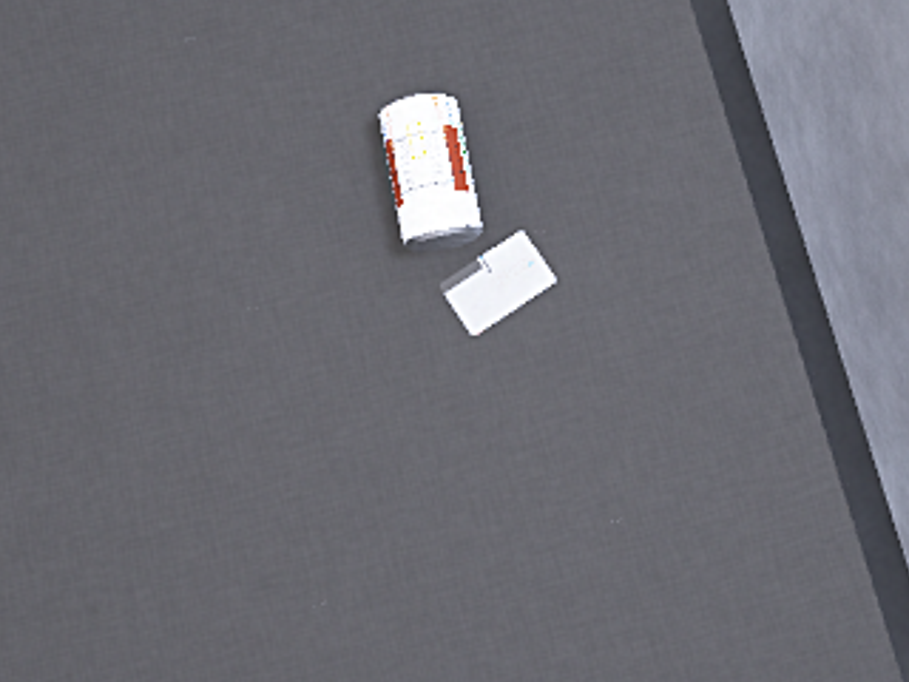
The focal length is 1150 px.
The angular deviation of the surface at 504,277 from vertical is 90 deg.
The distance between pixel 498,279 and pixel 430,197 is 4 inches.
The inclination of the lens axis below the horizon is 82 deg.
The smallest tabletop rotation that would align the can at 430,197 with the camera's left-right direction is 79 deg.
